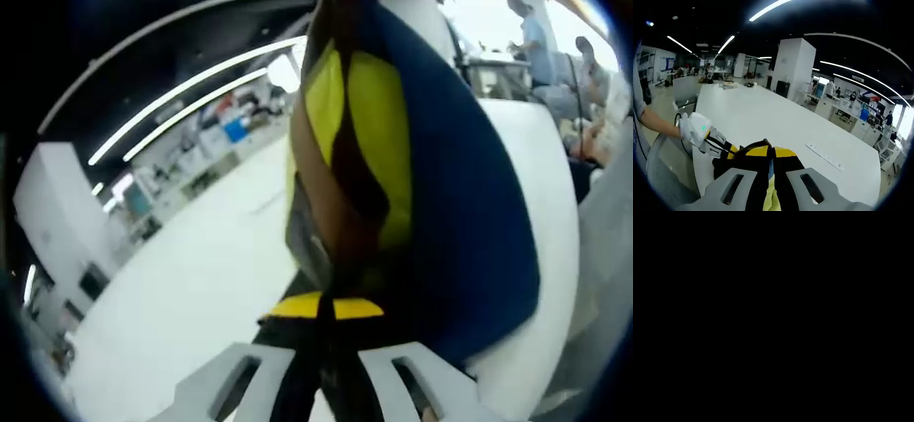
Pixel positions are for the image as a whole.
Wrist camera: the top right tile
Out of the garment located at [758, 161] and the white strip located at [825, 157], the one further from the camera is the white strip.
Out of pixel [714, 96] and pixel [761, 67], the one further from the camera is pixel [761, 67].
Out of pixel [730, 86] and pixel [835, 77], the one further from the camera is pixel [835, 77].
